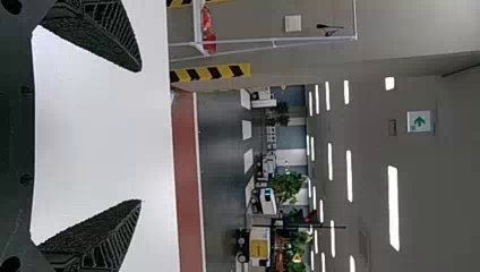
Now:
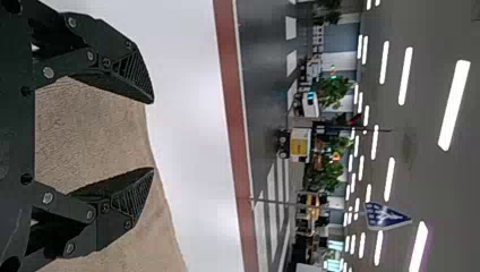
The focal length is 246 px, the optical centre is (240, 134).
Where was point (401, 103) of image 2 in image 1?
[350, 200]
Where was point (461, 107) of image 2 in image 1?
[400, 207]
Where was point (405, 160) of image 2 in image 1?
[364, 260]
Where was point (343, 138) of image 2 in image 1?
[302, 233]
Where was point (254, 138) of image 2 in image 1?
[210, 243]
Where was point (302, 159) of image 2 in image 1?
[263, 262]
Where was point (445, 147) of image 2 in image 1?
[397, 247]
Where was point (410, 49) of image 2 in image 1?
[349, 152]
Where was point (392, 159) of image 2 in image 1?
[351, 258]
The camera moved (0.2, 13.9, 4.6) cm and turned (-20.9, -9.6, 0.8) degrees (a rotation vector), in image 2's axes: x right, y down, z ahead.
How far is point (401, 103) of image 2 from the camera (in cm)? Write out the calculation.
In image 1: (350, 200)
Lens distortion: small
Without the rotation = (350, 200) rotated by (20.9, 9.6, -0.8) degrees = (400, 108)
Shift in y = 108 - 103 = 5 px, too small to triangulate
Depth ~ 557.9 cm
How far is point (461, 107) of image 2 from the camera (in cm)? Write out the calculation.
In image 1: (400, 207)
Lens distortion: small
Without the rotation = (400, 207) rotated by (20.9, 9.6, -0.8) degrees = (458, 116)
Shift in y = 116 - 107 = 9 px, too small to triangulate
Depth ~ 316.2 cm
